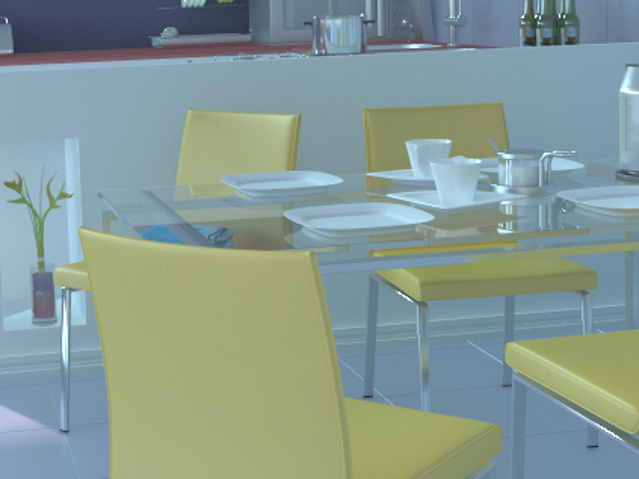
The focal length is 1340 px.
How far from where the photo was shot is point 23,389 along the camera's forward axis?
11.1ft

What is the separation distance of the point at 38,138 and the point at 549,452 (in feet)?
4.76

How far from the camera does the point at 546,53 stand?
12.3ft

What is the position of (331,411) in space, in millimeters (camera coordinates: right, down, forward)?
(12, 197, 1577)

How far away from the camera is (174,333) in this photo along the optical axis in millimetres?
1635

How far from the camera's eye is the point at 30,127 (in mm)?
3366

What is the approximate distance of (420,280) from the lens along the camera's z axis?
111 inches

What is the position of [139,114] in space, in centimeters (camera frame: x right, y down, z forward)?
(-47, -32, 344)

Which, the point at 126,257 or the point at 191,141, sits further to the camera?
the point at 191,141

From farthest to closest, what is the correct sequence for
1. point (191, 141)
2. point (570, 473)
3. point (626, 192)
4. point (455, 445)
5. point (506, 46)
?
point (506, 46) > point (191, 141) > point (570, 473) > point (626, 192) > point (455, 445)

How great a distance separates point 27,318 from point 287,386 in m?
2.12

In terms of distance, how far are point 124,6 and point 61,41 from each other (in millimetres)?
307

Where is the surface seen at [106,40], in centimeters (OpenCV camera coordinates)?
(-89, -84, 555)

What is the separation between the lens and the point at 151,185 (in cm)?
349

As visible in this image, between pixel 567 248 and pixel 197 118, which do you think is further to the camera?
pixel 197 118

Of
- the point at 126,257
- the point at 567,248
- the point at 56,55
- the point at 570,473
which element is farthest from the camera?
the point at 56,55

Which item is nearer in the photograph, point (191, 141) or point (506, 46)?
point (191, 141)

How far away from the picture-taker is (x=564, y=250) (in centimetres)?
226

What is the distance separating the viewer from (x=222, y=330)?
159 cm

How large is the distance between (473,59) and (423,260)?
5.26 feet

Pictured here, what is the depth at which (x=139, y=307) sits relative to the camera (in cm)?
165

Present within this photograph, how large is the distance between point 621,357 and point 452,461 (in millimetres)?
554

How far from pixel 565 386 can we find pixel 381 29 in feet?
11.4
